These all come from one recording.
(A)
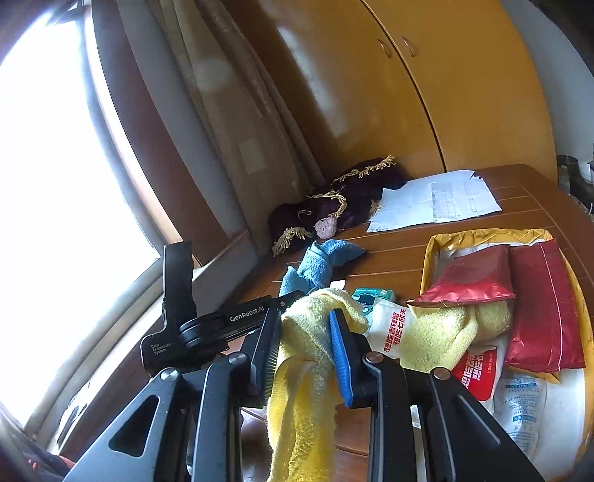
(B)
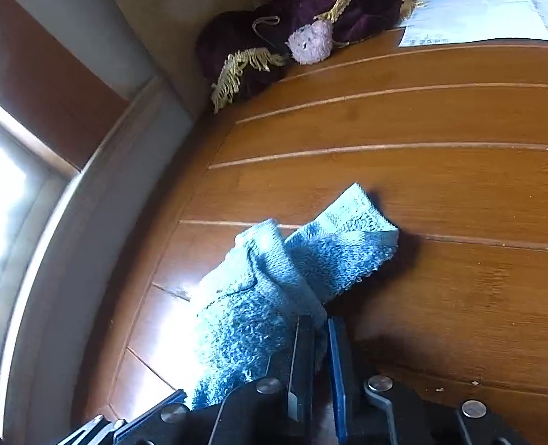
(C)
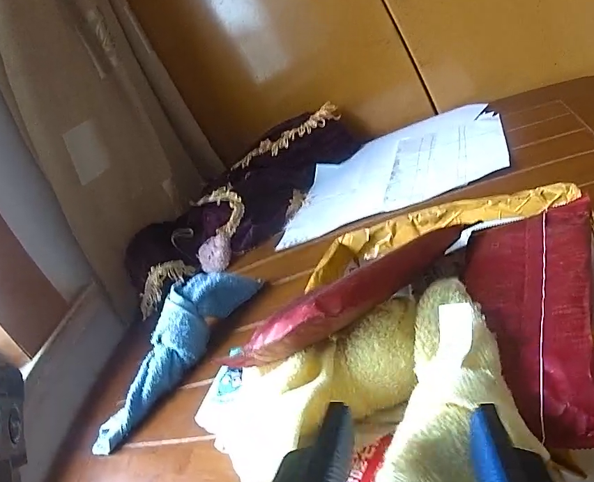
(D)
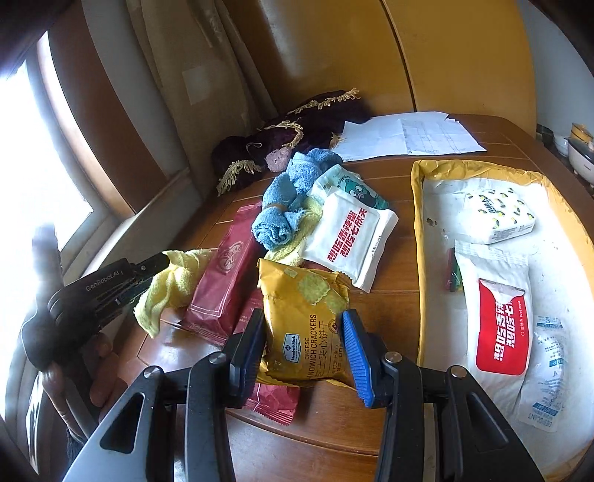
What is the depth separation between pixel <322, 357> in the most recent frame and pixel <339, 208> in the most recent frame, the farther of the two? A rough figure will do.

0.10 m.

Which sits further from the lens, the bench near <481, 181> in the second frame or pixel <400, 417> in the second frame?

The bench near <481, 181> in the second frame.

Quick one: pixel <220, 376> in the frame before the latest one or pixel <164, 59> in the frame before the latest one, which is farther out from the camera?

Pixel <164, 59> in the frame before the latest one.

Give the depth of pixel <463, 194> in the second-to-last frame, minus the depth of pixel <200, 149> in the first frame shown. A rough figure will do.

-0.08 m.

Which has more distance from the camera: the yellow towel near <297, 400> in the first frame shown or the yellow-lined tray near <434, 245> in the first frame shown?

The yellow-lined tray.

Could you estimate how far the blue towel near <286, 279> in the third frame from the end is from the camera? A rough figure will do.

0.12 m.

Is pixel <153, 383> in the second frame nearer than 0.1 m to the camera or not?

No.

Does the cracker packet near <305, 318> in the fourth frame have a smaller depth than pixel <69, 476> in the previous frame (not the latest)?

Yes.

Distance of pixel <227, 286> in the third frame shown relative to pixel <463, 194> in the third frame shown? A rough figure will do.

0.25 m.

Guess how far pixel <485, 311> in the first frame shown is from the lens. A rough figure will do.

0.13 m.

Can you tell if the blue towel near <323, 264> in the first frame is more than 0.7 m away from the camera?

No.

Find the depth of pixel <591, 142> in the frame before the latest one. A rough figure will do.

0.36 m.

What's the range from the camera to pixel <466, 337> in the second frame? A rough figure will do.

0.10 m.

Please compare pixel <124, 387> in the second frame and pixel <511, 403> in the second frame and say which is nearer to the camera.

Pixel <511, 403> in the second frame.

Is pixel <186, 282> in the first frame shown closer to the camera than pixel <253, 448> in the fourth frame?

No.

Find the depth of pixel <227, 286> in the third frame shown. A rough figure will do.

0.43 m.

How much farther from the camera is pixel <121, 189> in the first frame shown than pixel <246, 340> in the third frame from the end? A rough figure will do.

0.30 m.

